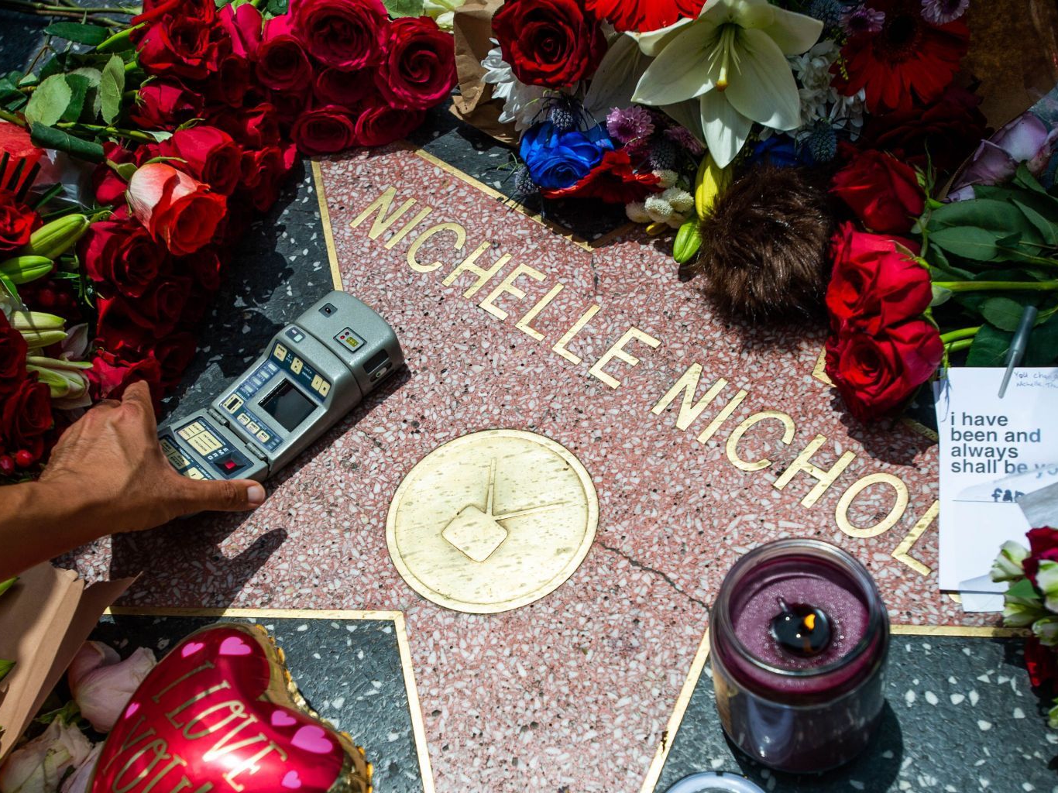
real distance the heart-shaped mylar balloon at x=218, y=778 to the surface at x=1036, y=54 ... 76.7 cm
camera depth of the star trek tricorder prop ... 108.8 cm
camera range to the surface at x=294, y=203 ... 123.8 cm
distance between the star trek tricorder prop at x=287, y=393 and the glass candle jar at x=797, y=656 ... 47.9 cm
the surface at x=324, y=382 distance from the handwritten note card at x=1015, y=458 ... 51.8 cm
camera-to-glass candle jar distance ... 80.1 cm
foreground pick, the heart-shaped mylar balloon at x=218, y=778 vs the handwritten note card ... The heart-shaped mylar balloon
